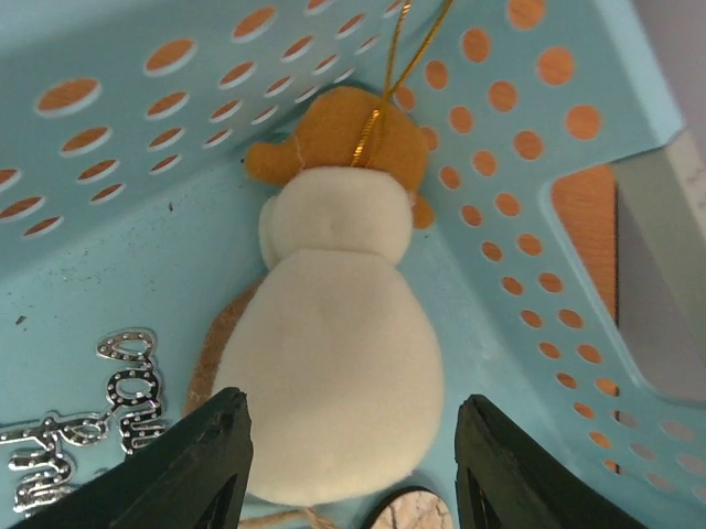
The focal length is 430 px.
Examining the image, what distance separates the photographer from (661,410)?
0.14 metres

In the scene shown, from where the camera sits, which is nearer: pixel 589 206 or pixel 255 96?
pixel 255 96

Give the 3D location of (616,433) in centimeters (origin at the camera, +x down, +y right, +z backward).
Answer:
(6.3, 9.7, -15.7)

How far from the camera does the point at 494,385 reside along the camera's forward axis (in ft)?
0.56

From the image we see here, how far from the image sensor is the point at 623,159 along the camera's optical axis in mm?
103

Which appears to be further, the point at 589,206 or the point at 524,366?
the point at 589,206

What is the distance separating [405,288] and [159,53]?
98mm

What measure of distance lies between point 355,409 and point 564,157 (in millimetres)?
91

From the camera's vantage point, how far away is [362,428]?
0.13m

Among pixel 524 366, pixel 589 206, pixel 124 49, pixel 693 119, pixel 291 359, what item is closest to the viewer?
pixel 124 49

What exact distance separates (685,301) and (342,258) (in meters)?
0.09

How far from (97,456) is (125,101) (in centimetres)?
9.3

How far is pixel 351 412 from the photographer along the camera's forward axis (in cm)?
12.8

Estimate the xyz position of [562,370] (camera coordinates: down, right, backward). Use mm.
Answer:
(40, 78, -159)

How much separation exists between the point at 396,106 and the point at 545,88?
4.8cm

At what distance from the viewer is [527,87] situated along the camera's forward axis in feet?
0.35

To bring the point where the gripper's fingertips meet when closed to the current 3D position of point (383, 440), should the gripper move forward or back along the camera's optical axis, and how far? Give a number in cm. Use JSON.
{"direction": "forward", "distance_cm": 3.6}

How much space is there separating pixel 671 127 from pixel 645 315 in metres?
0.17

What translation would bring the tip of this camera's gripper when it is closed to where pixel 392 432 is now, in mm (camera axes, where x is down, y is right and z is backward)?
(20, 11, -37)

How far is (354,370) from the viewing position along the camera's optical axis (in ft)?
0.42

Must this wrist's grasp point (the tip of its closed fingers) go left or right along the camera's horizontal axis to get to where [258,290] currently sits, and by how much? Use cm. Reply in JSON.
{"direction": "left", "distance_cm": 2.8}

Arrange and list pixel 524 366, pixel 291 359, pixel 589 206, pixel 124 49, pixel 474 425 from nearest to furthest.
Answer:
pixel 124 49
pixel 474 425
pixel 291 359
pixel 524 366
pixel 589 206

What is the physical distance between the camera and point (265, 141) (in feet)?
0.44

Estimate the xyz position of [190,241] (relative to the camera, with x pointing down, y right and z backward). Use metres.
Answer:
(-0.006, -0.048, -0.127)

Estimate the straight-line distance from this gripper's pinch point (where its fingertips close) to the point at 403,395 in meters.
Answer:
0.04

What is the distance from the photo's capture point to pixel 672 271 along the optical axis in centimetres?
10.9

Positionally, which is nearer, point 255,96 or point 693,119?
point 255,96
